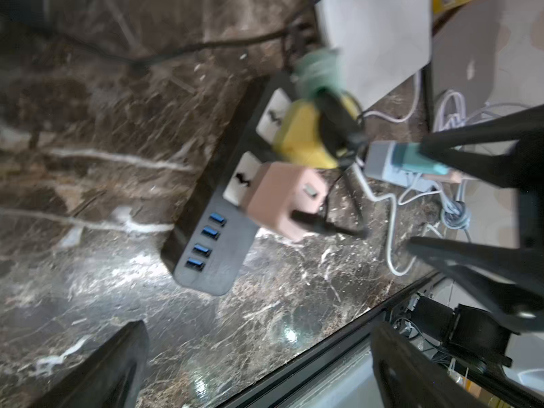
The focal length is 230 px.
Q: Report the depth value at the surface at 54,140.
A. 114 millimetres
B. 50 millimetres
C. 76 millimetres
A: A
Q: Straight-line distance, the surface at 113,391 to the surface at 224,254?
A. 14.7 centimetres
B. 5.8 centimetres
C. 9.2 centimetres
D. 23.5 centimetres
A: C
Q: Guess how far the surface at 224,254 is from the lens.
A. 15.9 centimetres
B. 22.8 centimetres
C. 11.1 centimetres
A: A
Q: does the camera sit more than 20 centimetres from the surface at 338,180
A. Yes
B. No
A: A
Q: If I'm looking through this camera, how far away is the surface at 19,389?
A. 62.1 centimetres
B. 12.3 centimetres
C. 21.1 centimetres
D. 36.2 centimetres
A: B
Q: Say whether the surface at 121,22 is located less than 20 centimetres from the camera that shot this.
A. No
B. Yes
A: B
